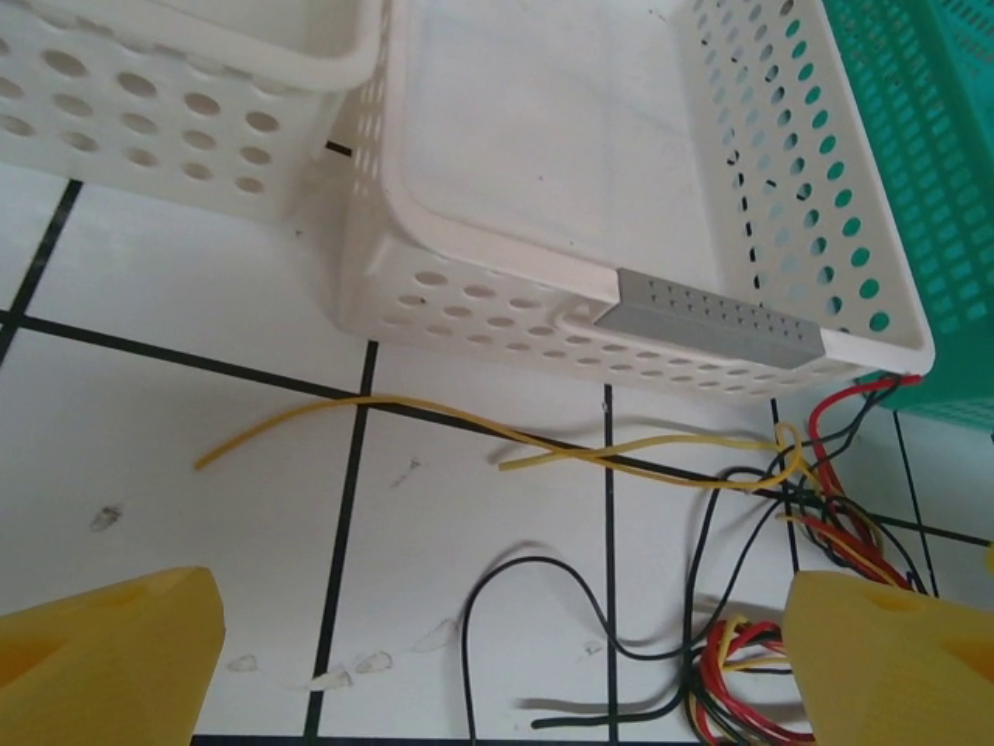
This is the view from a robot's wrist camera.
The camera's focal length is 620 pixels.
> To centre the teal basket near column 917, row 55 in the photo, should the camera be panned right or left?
right
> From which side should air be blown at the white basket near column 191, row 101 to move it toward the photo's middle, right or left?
left
